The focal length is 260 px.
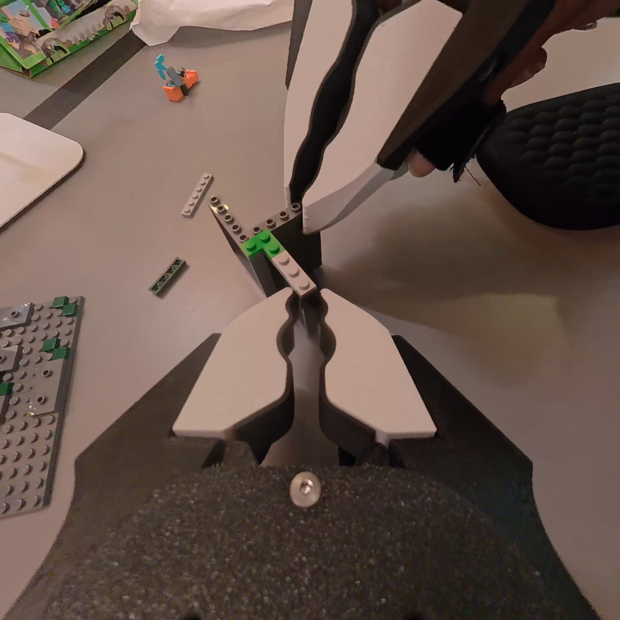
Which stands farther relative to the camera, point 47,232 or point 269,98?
point 269,98

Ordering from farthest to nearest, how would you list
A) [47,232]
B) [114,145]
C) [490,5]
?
[114,145], [47,232], [490,5]

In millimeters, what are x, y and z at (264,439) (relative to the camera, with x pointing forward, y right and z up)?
(70, -12, -35)

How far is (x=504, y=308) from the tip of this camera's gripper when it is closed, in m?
0.133

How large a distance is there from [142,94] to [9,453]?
14.15 inches

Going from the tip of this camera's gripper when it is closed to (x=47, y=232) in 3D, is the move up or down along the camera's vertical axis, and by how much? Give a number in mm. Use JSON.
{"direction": "up", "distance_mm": 56}

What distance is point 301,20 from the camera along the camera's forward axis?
0.107 m

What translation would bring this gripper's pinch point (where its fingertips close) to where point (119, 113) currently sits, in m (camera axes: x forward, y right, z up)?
(0.141, -0.207, 0.206)

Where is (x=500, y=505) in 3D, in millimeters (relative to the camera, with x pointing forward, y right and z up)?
(51, 37, -38)

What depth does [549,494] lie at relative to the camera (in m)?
0.131

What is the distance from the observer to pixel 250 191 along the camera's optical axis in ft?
0.745

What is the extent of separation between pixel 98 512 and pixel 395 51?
143 millimetres

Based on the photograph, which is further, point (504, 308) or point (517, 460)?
point (504, 308)

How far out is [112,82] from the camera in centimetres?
31.0

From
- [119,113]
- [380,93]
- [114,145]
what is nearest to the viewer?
[380,93]

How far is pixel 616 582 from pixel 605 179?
0.237 meters

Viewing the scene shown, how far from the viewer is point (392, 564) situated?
4.1 cm

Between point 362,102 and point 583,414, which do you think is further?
point 583,414

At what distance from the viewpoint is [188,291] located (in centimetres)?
19.0

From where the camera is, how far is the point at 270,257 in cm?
12.1

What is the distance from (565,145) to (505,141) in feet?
0.133

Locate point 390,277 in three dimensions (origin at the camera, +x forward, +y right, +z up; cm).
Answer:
(18.6, 5.8, 2.3)

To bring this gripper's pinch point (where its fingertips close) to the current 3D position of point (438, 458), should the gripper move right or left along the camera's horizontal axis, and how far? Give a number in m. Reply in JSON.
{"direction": "right", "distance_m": 0.030}

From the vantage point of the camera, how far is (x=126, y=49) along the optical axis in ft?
1.120

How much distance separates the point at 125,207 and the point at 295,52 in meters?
0.194

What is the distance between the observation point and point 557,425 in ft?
0.469

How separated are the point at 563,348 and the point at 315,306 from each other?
0.157 meters
